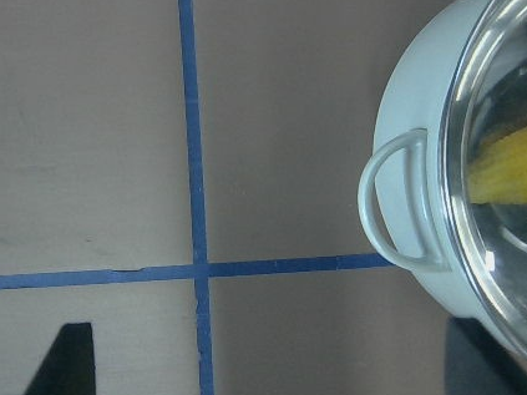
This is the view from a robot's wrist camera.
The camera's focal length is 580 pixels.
**Question:** how far to strafe and how far to raise or lower to aim at the pot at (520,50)
(A) right: 174 millimetres, up: 83 millimetres
(B) left: 174 millimetres, up: 83 millimetres
(C) right: 174 millimetres, down: 83 millimetres
(D) left: 174 millimetres, down: 83 millimetres
**Answer:** (A)

**Question:** Along the tool's pointing axis, how far past the tip is the pot?
(A) 95 millimetres
(B) 206 millimetres
(C) 44 millimetres
**Answer:** (B)

